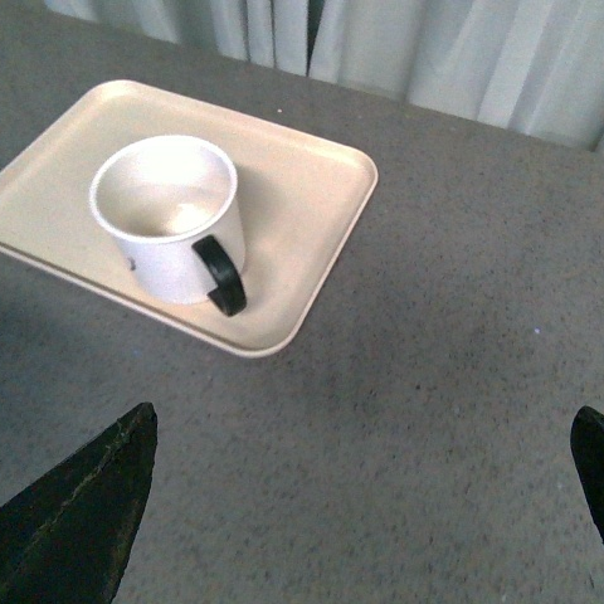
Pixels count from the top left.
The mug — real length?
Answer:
Approx. 11.6cm
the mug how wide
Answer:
Approx. 8.1cm
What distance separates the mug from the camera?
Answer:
Approx. 37.2cm
